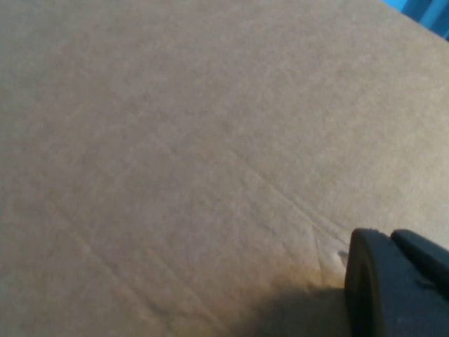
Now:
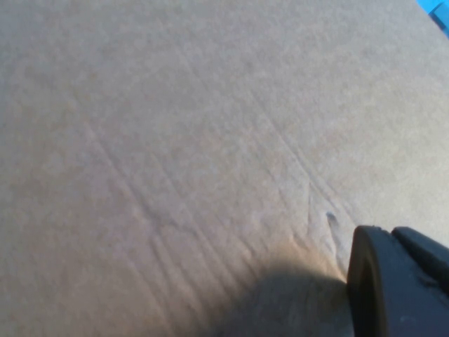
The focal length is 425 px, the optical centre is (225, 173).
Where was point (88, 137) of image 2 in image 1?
[84, 251]
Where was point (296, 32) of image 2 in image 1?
[264, 76]
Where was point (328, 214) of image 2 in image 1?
[340, 253]
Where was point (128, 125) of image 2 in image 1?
[119, 226]
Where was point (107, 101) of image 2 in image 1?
[96, 209]
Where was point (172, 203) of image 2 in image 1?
[177, 293]
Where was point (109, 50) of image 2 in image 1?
[88, 158]
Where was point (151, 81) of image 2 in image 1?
[133, 174]
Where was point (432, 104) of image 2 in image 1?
[423, 101]
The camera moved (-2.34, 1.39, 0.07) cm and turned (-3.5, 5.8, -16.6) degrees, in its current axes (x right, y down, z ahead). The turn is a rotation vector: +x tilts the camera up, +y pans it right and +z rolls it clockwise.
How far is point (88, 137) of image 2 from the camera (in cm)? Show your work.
In image 1: (84, 251)
Lens distortion: small
Without the rotation = (84, 251) rotated by (3.5, -5.8, 16.6) degrees = (23, 176)
Parallax in x = 23 − 88 = -65 px
Pixels from centre = 23 − 225 = -202 px
Depth = (focal length × move right − pixels from centre × move ahead) ÷ parallax = (425 × (-2.34) − (-202) × 0.07) ÷ (-65) = (-994.5 − (-14.14)) ÷ (-65) = -980.36 ÷ (-65) = 15.1 cm
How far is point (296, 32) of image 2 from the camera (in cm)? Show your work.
In image 1: (264, 76)
Lens distortion: small
Without the rotation = (264, 76) rotated by (3.5, -5.8, 16.6) degrees = (252, 59)
Parallax in x = 252 − 296 = -44 px
Pixels from centre = 252 − 225 = 27 px
Depth = (focal length × move right − pixels from centre × move ahead) ÷ parallax = (425 × (-2.34) − 27 × 0.07) ÷ (-44) = (-994.5 − 1.89) ÷ (-44) = -996.39 ÷ (-44) = 22.6 cm
